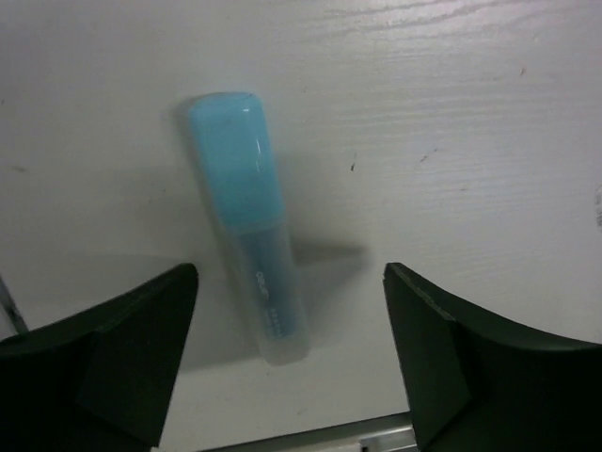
more distant: the blue highlighter at (249, 226) or the spot at pixel (380, 378): the spot at pixel (380, 378)
depth of the desk at (470, 141): 15cm
the spot at pixel (411, 321) camera range: 11cm
the spot at pixel (570, 204) compared to the spot at pixel (199, 128), nearer: the spot at pixel (199, 128)
the spot at pixel (114, 192) distance from lens: 13cm
the spot at pixel (327, 423) distance from lens: 21cm
viewer distance to the spot at pixel (7, 238): 14cm
estimated 3D distance, the spot at pixel (570, 204) to the blue highlighter at (249, 226): 15cm
